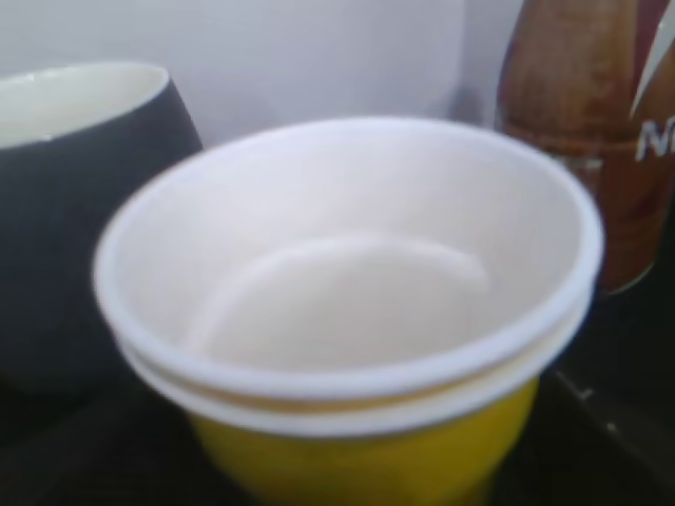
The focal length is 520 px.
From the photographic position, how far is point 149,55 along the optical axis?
0.736 ft

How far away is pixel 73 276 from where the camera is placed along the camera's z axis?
133mm

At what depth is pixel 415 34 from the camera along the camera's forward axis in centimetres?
22.8

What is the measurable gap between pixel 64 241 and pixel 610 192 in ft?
0.483

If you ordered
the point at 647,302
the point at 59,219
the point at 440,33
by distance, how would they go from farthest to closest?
the point at 440,33 → the point at 647,302 → the point at 59,219

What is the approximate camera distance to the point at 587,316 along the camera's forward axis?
6.44 inches

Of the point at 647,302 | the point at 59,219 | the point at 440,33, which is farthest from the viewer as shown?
the point at 440,33

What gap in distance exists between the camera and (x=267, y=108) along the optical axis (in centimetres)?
24.1

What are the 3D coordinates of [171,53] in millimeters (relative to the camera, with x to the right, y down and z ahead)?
(-71, -78, 225)

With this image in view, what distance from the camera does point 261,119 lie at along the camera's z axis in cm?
24.3

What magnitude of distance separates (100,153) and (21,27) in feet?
0.425

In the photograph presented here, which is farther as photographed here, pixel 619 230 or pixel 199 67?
pixel 199 67

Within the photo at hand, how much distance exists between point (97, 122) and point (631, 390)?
0.153 metres

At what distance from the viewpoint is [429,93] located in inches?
9.52

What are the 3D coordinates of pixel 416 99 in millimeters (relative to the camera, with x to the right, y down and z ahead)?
(37, -64, 243)

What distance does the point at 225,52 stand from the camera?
0.226 meters

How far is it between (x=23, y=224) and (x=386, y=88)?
0.539 ft

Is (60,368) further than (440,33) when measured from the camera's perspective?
No

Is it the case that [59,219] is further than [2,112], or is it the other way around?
[2,112]

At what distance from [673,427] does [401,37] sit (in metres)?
0.176

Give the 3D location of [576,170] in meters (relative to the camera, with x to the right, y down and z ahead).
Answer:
(0.068, -0.019, 0.149)

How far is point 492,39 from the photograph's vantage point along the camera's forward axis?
23.1 cm

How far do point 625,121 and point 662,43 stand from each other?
21mm
